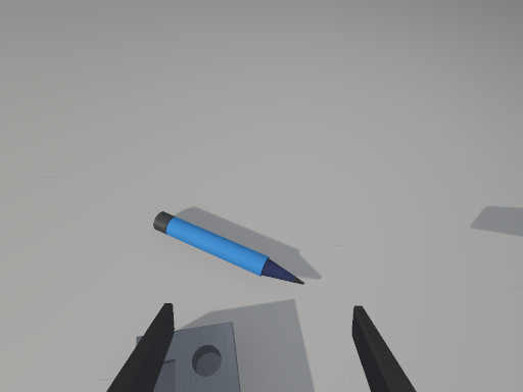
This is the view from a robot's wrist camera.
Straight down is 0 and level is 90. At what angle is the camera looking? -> 36 degrees
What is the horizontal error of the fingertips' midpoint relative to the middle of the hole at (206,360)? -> 3.7 centimeters
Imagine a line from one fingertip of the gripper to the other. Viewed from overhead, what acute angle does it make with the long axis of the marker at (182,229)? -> 24 degrees
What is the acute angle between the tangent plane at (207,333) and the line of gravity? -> 90 degrees
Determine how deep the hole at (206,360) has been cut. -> 2.4 centimeters
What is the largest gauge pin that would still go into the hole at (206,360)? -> 2.1 centimeters
